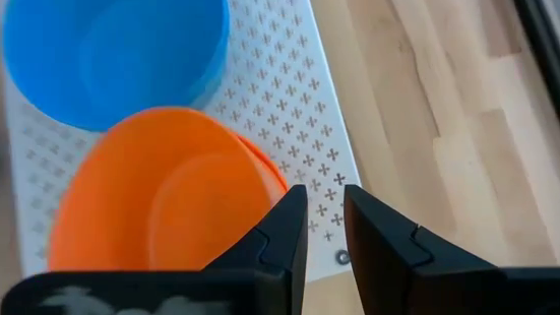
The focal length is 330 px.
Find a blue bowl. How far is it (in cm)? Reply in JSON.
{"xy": [116, 27], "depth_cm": 21.6}
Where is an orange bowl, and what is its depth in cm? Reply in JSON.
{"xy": [177, 185], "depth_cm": 18.7}
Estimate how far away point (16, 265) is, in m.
0.334
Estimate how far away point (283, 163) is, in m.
0.213
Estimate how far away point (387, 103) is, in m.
0.356
